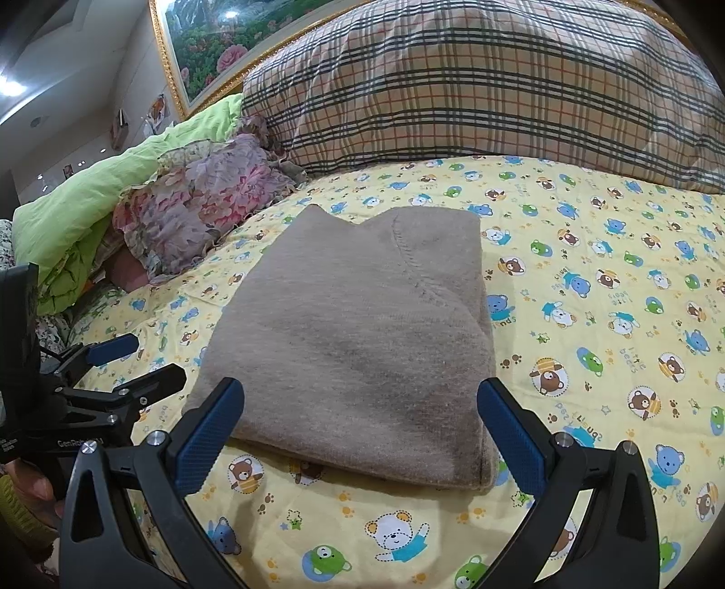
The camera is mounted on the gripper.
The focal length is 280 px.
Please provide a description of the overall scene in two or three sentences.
A greyish-brown piece of fabric lies on a bed covered with a yellow sheet printed with cartoon animals. A large plaid cushion rests at the far side of the bed, with a ruffled floral cushion and bright green bedding to the left. A framed picture with a gold-coloured border hangs on the wall behind, and black gripper jaws with blue pads are visible in the foreground.

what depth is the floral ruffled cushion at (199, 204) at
48.6 cm from the camera.

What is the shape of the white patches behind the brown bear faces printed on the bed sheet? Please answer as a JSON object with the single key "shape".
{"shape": "circle"}

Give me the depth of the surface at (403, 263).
Somewhere near 22.3 cm.

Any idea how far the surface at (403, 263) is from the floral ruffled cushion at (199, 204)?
They're about 48.3 cm apart.

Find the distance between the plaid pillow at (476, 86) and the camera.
Around 33.0 cm.

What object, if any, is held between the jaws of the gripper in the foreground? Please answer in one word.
Nothing

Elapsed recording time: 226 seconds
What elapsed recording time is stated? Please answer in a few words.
226 seconds

